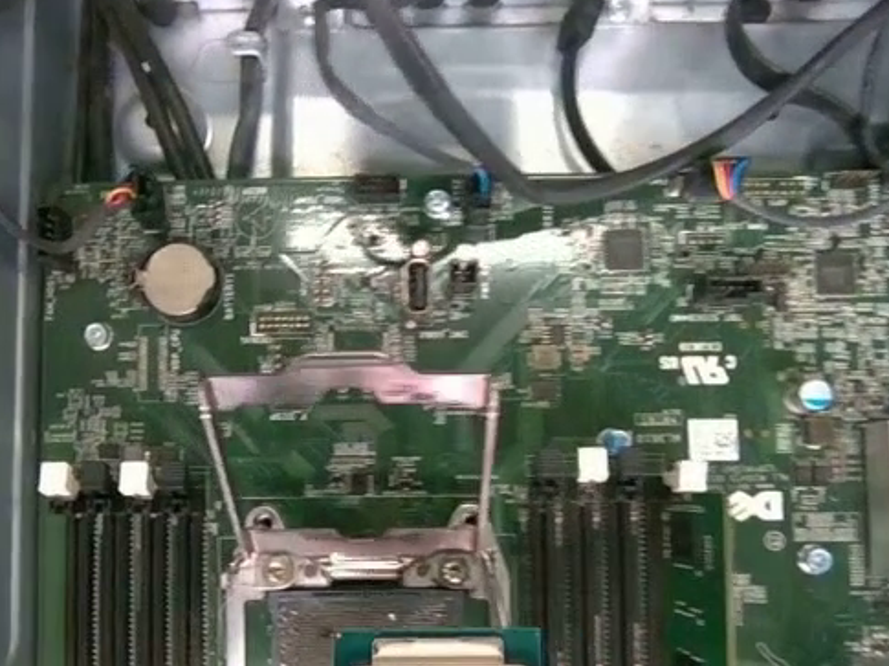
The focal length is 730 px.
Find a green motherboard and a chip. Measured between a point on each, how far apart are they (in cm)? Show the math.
Green motherboard: pixel (719, 347), depth ≈ 19.8 cm
Chip: pixel (836, 268), depth ≈ 19.9 cm
Gap in the image plane ≈ 3.9 cm
Depth gap = 19.9 - 19.8 = 0.1 cm
Straight-line distance = sqrt(gap in the image plane^2 + depth gap^2) = sqrt(3.9^2 + 0.1^2) = 3.9 cm
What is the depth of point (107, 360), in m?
0.20
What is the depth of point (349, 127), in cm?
21.8
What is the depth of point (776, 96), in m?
0.19
